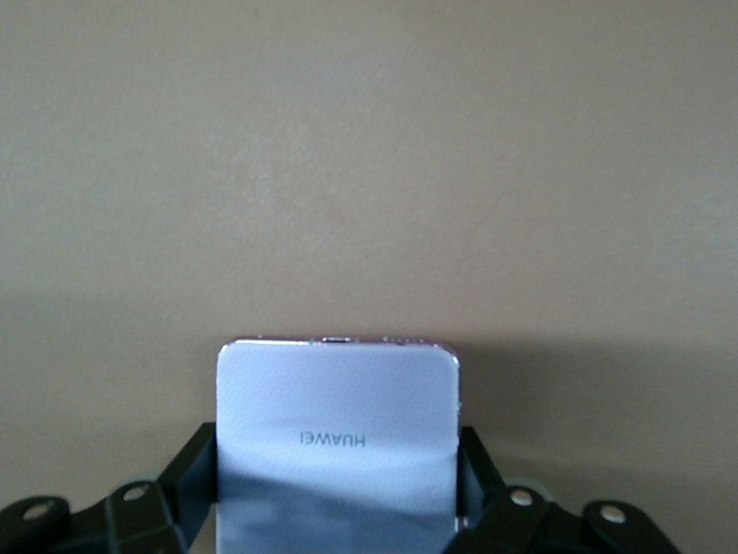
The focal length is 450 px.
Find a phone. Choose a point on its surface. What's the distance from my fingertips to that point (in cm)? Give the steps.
Where the fingertips would meet: at (342, 441), depth: about 16.4 cm
Phone: at (337, 435), depth: about 13.1 cm
Ahead = object depth - fingertip depth = 13.1 - 16.4 = -3.3 cm
Right of the fingertips: about 0.1 cm
Down from the fingertips: about -1.4 cm
Distance = sqrt(ahead^2 + right^2 + down^2) = sqrt((-3.3)^2 + 0.1^2 + (-1.4)^2) = 3.6 cm
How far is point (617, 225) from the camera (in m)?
0.15
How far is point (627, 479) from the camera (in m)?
0.15
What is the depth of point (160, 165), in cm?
15.7
